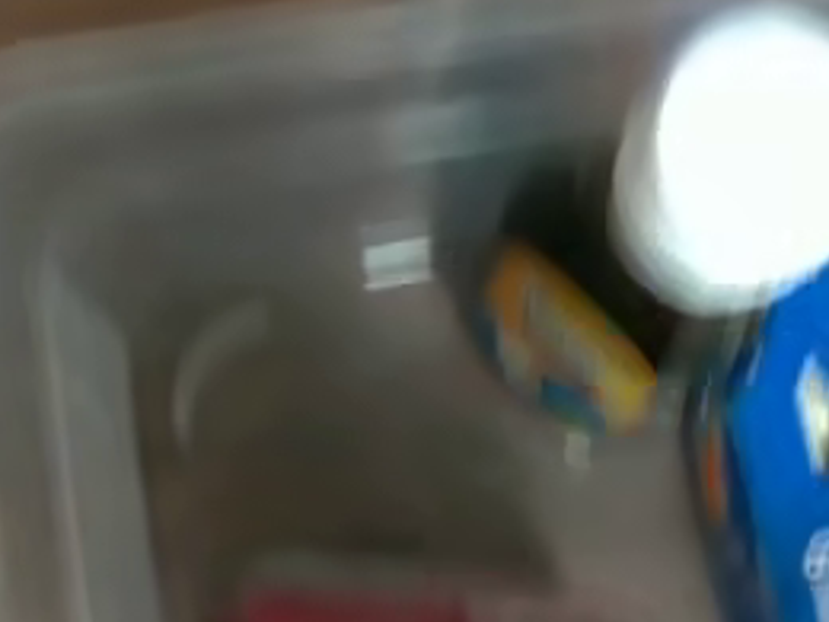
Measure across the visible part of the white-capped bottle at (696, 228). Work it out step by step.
Physical size ≈ 2.8 cm
Edge pixels: (619, 143), (763, 301)
Apparent size = √((763 − 619)² + (301 − 143)²) = 214 px
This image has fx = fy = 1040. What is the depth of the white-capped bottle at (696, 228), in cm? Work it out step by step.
Depth = focal length × physical size / apparent size = 1040 × 2.8 / 214 = 13.6 cm
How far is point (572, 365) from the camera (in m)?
0.18
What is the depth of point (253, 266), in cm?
23.2
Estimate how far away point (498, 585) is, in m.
0.23
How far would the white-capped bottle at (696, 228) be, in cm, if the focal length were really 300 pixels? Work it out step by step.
Depth = focal length × physical size / apparent size = 300 × 2.8 / 214 = 3.9 cm
